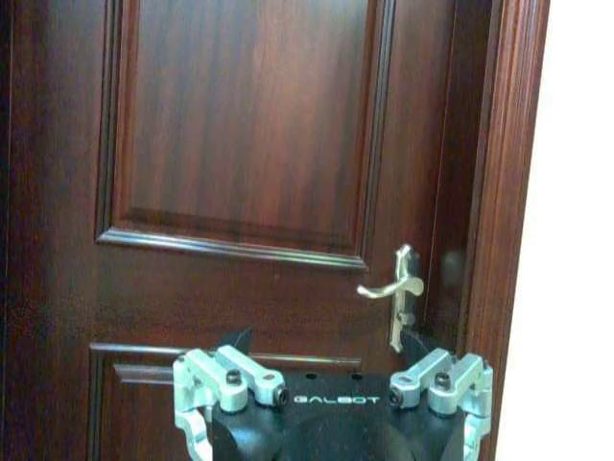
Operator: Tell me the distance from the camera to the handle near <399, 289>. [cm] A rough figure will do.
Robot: about 50 cm
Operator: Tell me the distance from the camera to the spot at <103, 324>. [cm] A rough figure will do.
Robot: about 47 cm
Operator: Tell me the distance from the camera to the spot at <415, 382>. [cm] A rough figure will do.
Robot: about 13 cm
